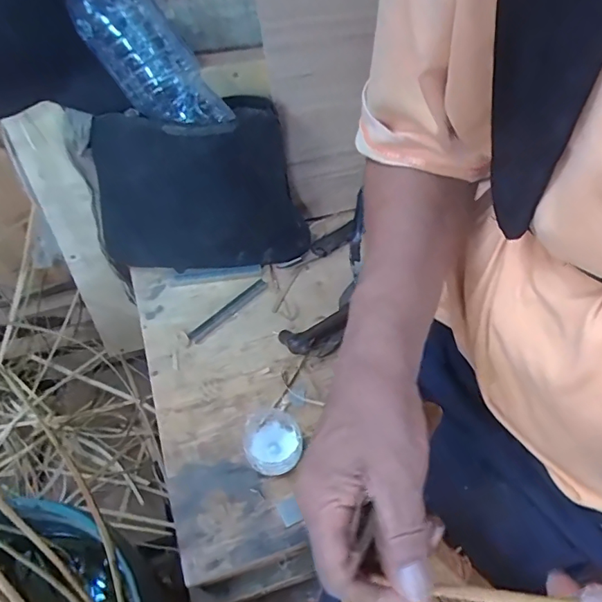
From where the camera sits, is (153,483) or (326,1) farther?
(153,483)

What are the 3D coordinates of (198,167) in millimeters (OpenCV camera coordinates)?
(-100, -130, 472)

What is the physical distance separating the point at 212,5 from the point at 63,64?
0.23 meters

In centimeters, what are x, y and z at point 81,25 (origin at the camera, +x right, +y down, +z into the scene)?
(-20.1, -25.2, 44.2)

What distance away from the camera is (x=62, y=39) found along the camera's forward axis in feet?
1.51

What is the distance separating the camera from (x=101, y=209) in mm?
585

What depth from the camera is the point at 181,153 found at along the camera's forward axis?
1.521ft

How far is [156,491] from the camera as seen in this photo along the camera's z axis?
721 millimetres

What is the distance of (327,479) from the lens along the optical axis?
0.732 feet

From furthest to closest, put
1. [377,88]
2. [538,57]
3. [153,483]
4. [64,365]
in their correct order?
[64,365]
[153,483]
[377,88]
[538,57]

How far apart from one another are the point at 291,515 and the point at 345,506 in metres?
0.25

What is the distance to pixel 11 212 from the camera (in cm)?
79.3

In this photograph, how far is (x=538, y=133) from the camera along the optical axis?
22.2cm

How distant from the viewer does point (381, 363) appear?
248 mm

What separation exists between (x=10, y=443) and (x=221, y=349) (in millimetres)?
487

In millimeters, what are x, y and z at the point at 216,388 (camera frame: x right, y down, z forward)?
(-90, 94, 517)

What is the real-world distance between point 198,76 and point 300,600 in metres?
0.56

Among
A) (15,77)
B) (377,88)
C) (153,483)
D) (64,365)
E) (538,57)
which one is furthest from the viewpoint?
(64,365)

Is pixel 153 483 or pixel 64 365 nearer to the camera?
pixel 153 483

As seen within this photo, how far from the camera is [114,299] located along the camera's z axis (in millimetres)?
689

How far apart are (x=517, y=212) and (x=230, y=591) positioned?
430mm

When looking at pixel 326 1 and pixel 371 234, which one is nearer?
pixel 371 234

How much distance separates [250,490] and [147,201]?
318 millimetres
